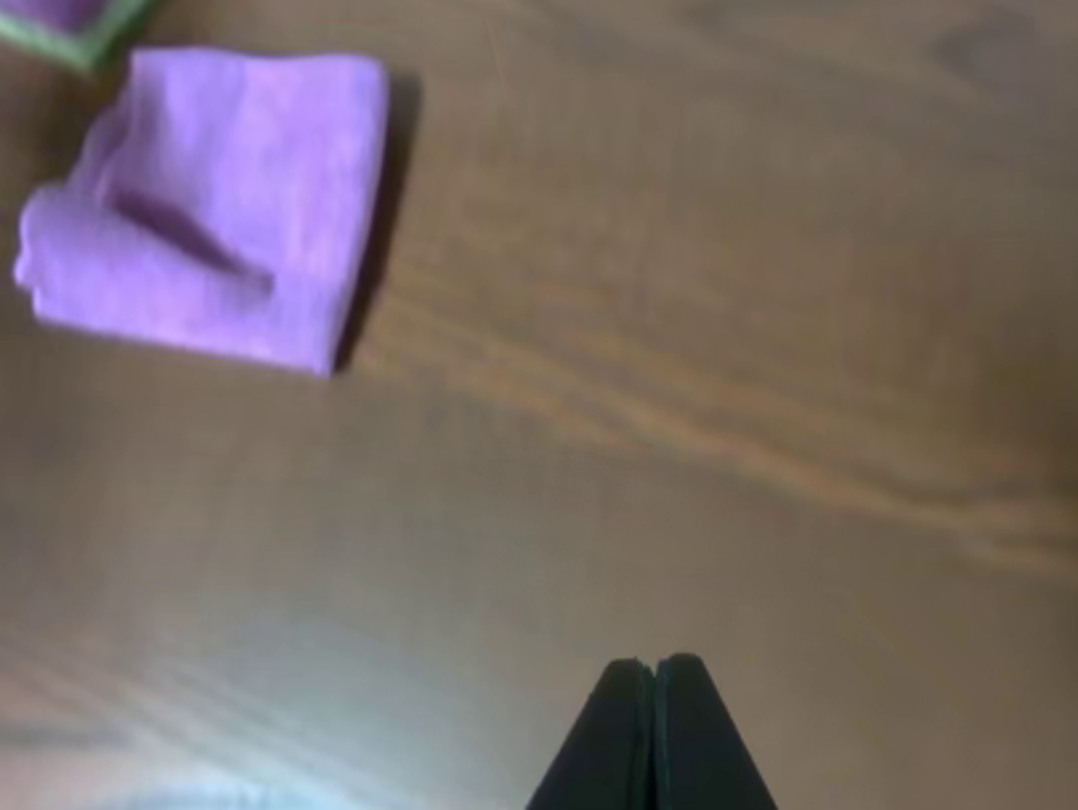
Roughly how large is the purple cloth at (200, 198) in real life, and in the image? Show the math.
Real size ≈ 14.9 cm
Edge pixels: (173, 347), (227, 54)
Apparent size = sqrt((227 - 173)^2 + (347 - 54)^2) = 298 px
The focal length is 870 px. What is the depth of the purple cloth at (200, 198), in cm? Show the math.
Distance = focal length * real size / apparent size = 870 * 14.9 / 298 = 43.5 cm
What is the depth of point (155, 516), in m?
0.39
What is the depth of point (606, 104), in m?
0.45
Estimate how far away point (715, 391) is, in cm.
39.7
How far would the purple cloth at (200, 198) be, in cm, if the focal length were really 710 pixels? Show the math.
Distance = focal length * real size / apparent size = 710 * 14.9 / 298 = 35.5 cm
